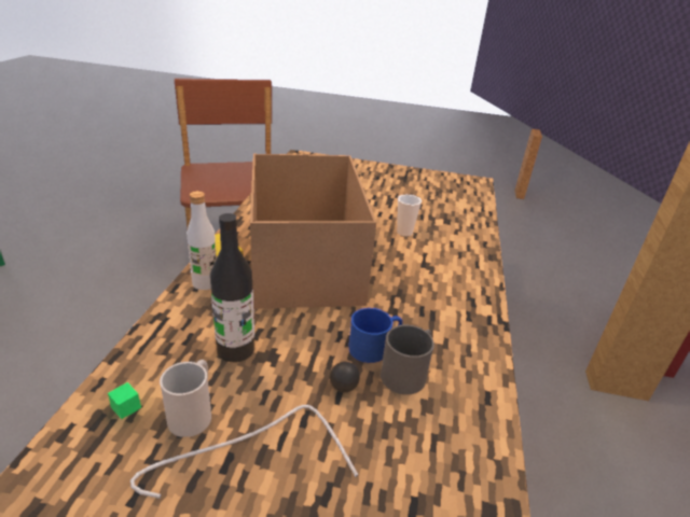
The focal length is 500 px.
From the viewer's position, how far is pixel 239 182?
2234 mm

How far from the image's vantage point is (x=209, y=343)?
102.3 cm

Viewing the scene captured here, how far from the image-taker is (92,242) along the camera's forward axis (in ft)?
8.455

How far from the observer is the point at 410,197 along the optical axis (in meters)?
1.447

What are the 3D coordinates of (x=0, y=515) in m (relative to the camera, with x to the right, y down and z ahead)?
(-0.482, 0.360, 0.701)

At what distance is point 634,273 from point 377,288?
1.050m

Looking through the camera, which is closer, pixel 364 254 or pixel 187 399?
pixel 187 399

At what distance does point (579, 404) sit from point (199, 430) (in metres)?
1.552

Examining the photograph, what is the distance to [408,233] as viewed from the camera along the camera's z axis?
1.451 m

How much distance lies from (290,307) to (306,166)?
1.389 feet

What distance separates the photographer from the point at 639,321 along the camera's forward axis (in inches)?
68.65

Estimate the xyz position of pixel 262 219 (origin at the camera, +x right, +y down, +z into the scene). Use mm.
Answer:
(-235, -112, 1426)

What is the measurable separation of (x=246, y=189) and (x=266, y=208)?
32.17 inches

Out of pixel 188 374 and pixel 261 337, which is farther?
pixel 261 337

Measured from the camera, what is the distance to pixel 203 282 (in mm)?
1161

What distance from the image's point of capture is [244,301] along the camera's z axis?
91.4 centimetres

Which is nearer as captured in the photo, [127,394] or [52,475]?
[52,475]

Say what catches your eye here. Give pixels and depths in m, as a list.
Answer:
- bottle (232, 296): 0.896 m
- mug (370, 343): 0.978 m
